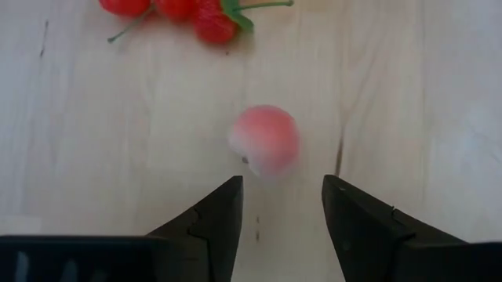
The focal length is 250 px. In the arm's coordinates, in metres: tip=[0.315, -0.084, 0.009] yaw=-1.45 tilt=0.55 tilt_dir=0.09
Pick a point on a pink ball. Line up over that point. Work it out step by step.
Pink ball: pixel (264, 139)
Where the gripper would land: (273, 188)
Error right in the image ~ -0.006 m
Error up in the image ~ 0.019 m
Image right, in the arm's axes = (cos(yaw), sin(yaw)) = (cos(-1.45), sin(-1.45)) = (0.121, -0.993)
Image up, in the arm's axes = (-sin(yaw), cos(yaw)) = (0.993, 0.121)
Move = error right * image right + error up * image up = -0.006 * (0.121, -0.993) + 0.019 * (0.993, 0.121) = (0.018, 0.008) m
Goal = tip + move = (0.315, -0.084) + (0.018, 0.008) = (0.333, -0.076) m
Distance to move = sqrt(0.018**2 + 0.008**2) = 0.01970 m
Lined up to begin with (within 0.02 m)? 0.01970 < 0.02, so yes
